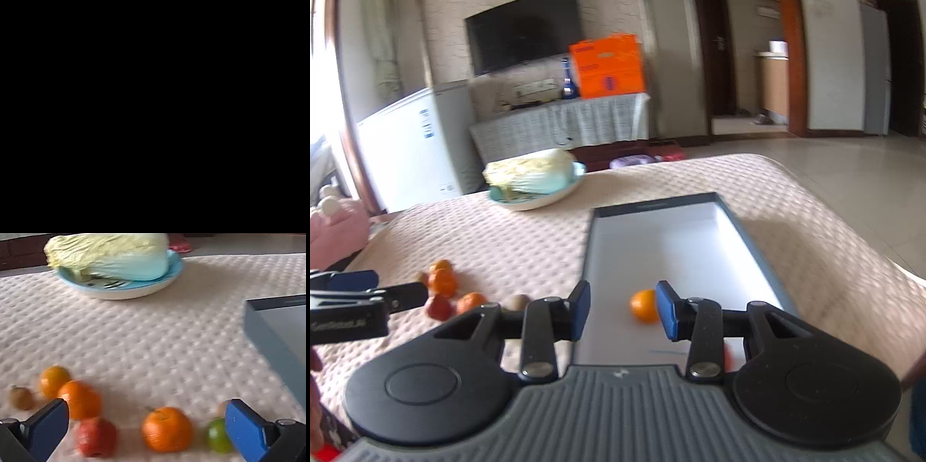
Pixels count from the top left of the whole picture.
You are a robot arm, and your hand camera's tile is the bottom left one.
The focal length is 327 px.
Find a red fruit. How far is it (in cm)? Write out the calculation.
Position in the image: (97, 436)
Edge pixels: (75, 436), (117, 438)
Apparent span = sqrt((117 - 75)**2 + (438 - 436)**2) = 42 px
Physical span ~ 3.3 cm
Distance = focal length * physical span / apparent span = 327 * 3.3 / 42 = 25.7 cm
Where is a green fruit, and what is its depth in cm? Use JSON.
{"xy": [217, 435], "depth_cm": 24.5}
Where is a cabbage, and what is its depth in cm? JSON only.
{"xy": [109, 253], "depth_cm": 47.8}
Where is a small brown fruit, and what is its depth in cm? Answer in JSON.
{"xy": [21, 397], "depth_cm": 28.6}
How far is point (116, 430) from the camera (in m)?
0.25
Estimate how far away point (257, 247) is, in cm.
219.7
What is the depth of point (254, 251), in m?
2.11
